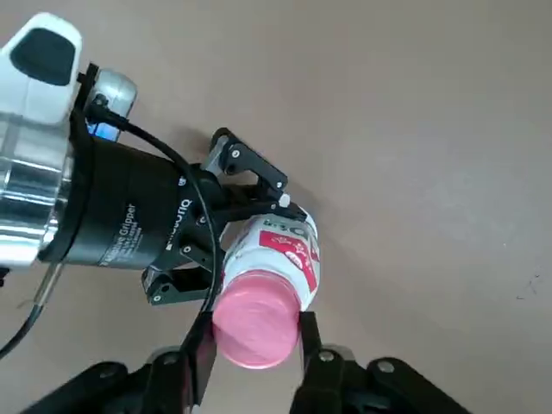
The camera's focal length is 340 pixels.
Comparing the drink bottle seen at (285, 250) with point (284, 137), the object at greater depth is point (284, 137).
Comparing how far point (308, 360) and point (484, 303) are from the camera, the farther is point (484, 303).
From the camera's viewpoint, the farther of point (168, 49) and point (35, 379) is point (35, 379).
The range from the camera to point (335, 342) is 35.2 cm.
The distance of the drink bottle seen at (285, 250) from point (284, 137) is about 16.8 cm.
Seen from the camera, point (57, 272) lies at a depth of 20.4 cm.
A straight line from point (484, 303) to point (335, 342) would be 15.8 cm long.
